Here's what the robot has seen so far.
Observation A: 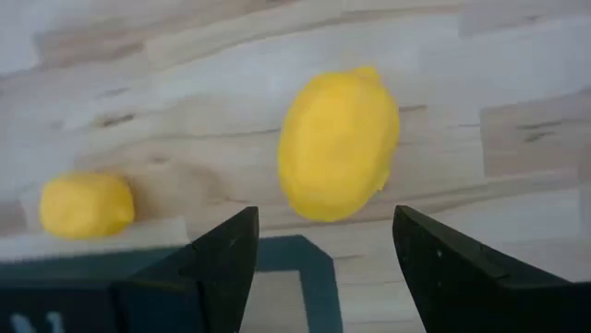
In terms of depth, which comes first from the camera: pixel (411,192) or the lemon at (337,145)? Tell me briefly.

The lemon at (337,145), it seems.

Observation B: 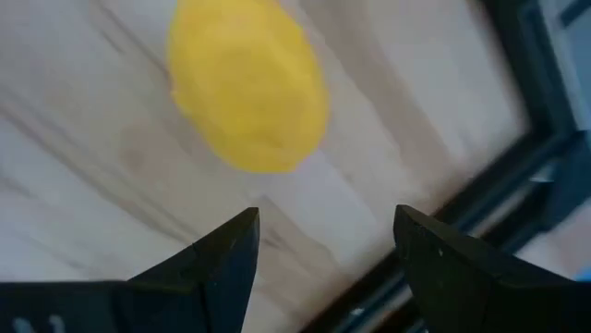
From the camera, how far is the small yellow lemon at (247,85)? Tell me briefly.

I'd say 16.2 cm.

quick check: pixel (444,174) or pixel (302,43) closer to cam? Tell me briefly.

Pixel (302,43) is in front.

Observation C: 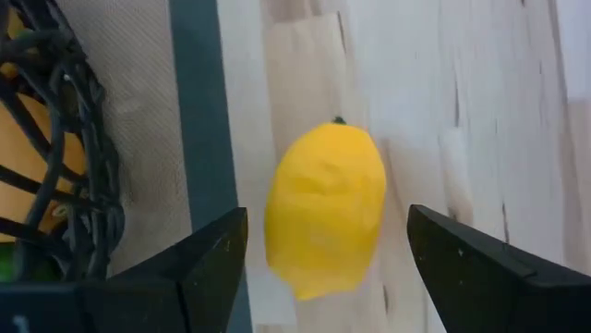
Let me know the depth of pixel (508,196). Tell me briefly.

Pixel (508,196) sits about 13.4 cm away.

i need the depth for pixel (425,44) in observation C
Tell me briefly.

I'd estimate 13.8 cm.

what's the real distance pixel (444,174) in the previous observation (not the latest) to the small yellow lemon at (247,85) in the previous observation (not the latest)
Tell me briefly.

Somewhere around 16.3 cm.

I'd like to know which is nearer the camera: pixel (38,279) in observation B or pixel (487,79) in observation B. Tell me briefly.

Closer: pixel (38,279) in observation B

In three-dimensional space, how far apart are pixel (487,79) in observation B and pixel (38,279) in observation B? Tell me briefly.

About 31.6 cm, straight-line.

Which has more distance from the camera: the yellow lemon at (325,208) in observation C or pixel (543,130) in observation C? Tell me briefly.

The more distant is pixel (543,130) in observation C.

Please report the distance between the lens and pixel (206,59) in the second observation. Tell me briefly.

Its depth is about 15.6 cm.

